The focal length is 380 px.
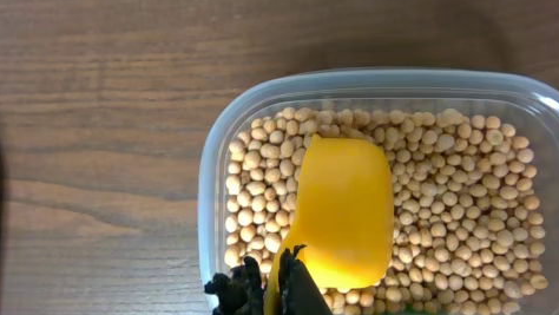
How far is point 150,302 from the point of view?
0.226 meters

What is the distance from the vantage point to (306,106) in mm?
174

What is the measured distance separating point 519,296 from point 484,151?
0.065 m

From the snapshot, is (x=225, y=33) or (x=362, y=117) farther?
(x=225, y=33)

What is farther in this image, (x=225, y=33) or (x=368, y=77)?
(x=225, y=33)

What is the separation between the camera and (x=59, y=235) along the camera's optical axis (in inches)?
9.09

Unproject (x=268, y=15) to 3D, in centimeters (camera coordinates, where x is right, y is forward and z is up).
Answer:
(-0.7, 23.9, 8.8)

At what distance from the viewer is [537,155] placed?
173 mm

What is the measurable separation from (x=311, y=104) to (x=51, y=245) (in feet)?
0.608

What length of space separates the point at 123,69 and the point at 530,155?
0.745ft

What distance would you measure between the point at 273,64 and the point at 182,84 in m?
0.058

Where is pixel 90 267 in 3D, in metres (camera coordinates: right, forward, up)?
(-0.117, 0.229, -0.068)

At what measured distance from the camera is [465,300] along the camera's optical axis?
17.8 centimetres

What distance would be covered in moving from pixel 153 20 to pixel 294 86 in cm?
13.1

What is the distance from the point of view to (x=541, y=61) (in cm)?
23.1

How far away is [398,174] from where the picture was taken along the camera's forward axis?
0.180 meters

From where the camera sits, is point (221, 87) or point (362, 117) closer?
point (362, 117)

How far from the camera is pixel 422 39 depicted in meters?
0.235

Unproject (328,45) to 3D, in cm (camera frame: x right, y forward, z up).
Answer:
(3.0, 23.6, 6.9)

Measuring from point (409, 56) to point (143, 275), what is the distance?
209mm

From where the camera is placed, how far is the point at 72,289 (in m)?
0.228
